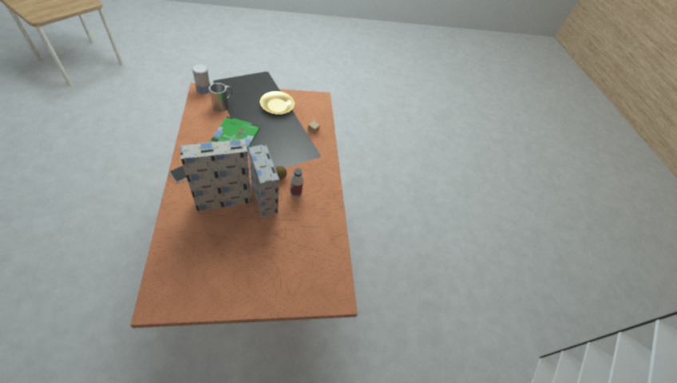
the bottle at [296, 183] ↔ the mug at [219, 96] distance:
0.58 m.
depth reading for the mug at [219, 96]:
1.52 m.
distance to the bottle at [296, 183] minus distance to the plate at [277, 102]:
-0.38 m.
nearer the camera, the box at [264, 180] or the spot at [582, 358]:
The box at [264, 180].
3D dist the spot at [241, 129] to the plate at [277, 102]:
0.26 m.
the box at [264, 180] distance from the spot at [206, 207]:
0.29 m.
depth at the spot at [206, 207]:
1.26 m.
